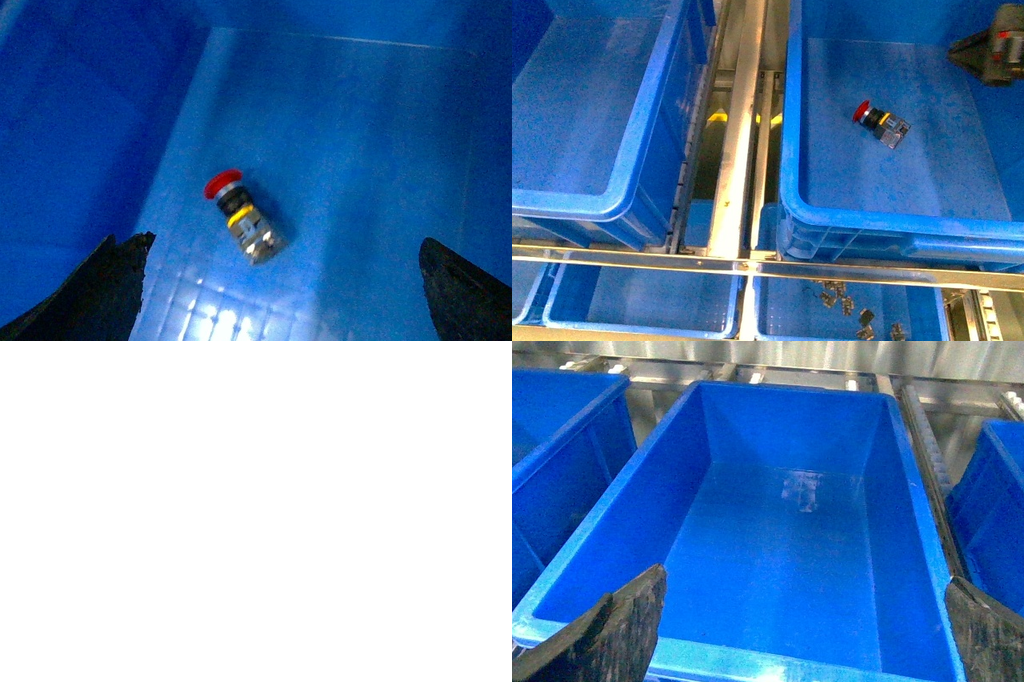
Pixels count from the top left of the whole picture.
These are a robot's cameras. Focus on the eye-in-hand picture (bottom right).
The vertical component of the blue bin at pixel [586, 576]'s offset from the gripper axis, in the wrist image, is 150 mm down.
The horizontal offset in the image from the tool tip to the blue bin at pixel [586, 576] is 185 mm to the left.
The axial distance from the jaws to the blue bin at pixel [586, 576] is 165 mm.
